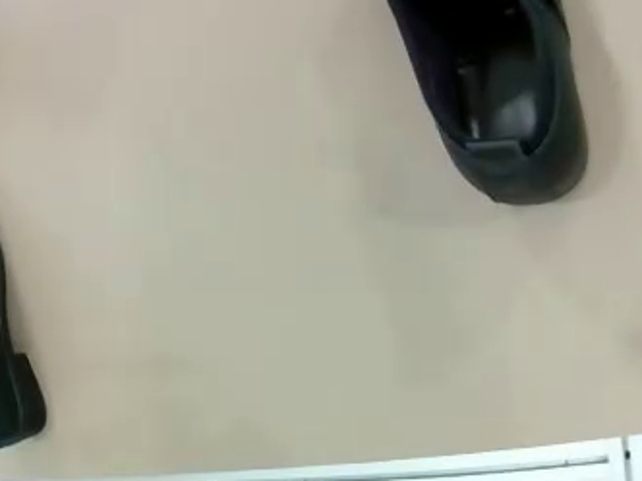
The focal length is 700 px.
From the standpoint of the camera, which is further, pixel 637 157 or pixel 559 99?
pixel 637 157

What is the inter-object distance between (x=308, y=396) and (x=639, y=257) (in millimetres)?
230

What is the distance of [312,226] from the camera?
1.503 ft

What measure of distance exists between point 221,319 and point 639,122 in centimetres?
30.7

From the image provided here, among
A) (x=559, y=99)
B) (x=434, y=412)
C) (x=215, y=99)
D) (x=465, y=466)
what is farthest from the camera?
(x=465, y=466)

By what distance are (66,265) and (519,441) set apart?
1.306 ft

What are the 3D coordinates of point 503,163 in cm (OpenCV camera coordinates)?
(8.3, -3.6, 31.2)

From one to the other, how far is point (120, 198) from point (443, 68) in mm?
298

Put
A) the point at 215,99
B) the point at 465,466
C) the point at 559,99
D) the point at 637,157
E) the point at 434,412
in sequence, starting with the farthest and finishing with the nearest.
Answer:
1. the point at 465,466
2. the point at 215,99
3. the point at 434,412
4. the point at 637,157
5. the point at 559,99

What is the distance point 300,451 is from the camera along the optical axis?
1.518 feet

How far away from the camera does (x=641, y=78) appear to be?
0.35 meters

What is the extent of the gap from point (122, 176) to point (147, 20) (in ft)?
0.42

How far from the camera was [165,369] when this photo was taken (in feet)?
1.71

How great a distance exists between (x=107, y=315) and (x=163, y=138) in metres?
0.15

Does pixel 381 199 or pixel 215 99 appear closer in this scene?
pixel 381 199

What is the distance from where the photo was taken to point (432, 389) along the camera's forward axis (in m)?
0.42

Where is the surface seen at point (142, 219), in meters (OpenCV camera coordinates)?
(-0.137, -0.018, 0.533)

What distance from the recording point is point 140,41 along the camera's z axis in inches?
21.08

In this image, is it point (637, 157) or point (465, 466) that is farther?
point (465, 466)

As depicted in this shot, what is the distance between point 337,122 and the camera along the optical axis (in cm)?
44.8

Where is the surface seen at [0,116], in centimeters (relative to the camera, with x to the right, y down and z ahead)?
(-30.6, -12.9, 63.1)

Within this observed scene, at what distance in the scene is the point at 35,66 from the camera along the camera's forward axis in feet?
1.98

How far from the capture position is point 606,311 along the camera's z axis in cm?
36.5
